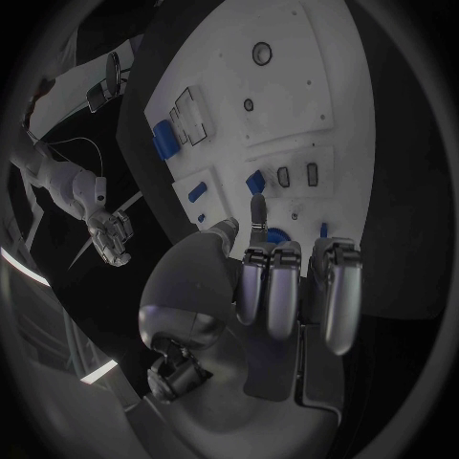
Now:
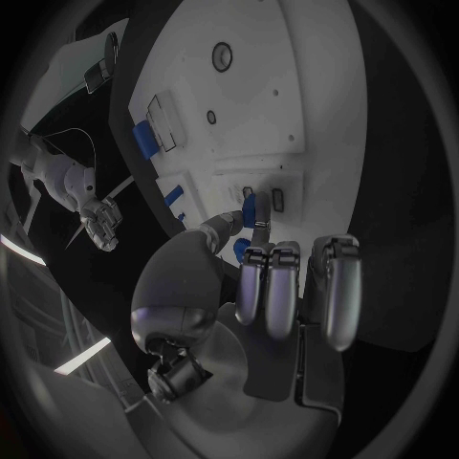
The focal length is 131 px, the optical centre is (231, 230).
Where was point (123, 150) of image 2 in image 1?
[132, 163]
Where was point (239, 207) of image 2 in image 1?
[272, 192]
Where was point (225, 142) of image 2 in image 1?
[262, 126]
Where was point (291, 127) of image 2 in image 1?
[322, 108]
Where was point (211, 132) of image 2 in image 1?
[248, 119]
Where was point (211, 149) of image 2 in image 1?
[246, 135]
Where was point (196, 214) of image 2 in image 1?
[220, 210]
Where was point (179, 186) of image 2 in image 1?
[202, 183]
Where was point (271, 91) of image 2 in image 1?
[305, 81]
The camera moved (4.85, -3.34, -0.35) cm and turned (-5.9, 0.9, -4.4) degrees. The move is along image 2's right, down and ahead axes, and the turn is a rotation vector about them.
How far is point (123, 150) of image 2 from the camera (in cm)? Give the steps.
Same point in image 1: (132, 163)
Lens distortion: too large to triangulate
Depth by eye ≈ 40.3 cm
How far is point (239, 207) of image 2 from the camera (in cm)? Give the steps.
Same point in image 1: (272, 192)
Lens distortion: too large to triangulate
Depth by eye ≈ 18.0 cm
